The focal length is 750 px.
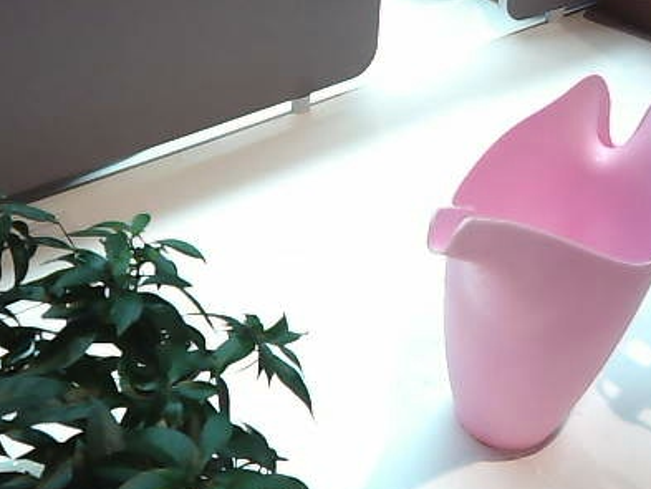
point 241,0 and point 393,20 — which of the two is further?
point 393,20

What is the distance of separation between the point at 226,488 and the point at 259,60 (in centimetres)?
68.8

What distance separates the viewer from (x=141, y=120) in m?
0.80

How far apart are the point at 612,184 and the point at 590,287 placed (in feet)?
0.34

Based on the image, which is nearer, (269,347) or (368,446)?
(269,347)

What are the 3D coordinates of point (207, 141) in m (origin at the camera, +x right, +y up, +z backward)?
(-0.134, 0.117, -0.862)

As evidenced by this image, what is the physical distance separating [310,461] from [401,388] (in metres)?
0.10

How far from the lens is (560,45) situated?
1.02 m

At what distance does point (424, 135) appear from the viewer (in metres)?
0.87

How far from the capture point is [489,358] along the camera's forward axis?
1.554ft

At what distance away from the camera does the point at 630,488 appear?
51.9 centimetres

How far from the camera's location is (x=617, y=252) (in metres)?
0.47

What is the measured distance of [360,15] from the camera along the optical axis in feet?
2.90

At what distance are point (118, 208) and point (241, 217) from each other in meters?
0.13

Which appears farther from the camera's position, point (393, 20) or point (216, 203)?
point (393, 20)

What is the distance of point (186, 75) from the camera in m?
0.80

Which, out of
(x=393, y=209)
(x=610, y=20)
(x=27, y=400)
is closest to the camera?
(x=27, y=400)

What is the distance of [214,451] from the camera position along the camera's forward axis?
216 millimetres

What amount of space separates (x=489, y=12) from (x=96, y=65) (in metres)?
0.60

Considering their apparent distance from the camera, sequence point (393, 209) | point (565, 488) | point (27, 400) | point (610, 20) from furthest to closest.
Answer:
point (610, 20) > point (393, 209) > point (565, 488) > point (27, 400)

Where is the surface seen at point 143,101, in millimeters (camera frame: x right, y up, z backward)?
(-190, 148, -784)

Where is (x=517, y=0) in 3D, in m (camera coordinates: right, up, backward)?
(0.255, 0.324, -1.064)

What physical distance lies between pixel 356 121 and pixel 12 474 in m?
0.72
